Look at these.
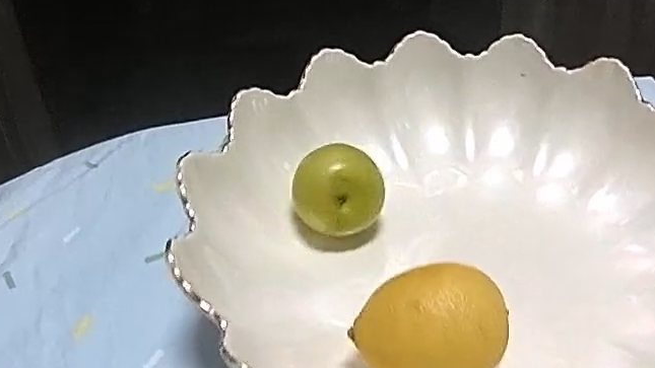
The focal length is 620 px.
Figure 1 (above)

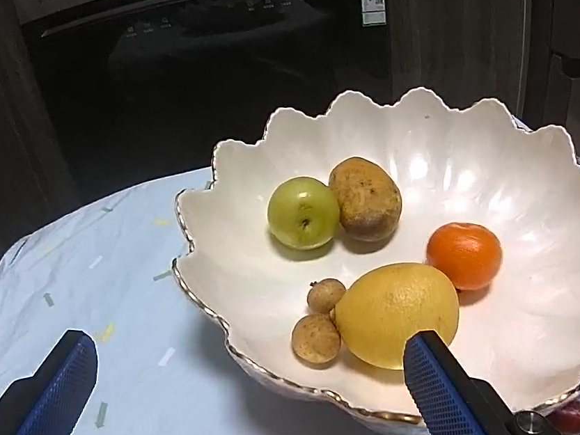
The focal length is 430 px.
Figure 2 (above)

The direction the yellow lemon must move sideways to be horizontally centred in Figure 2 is left.
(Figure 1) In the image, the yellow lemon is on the right.
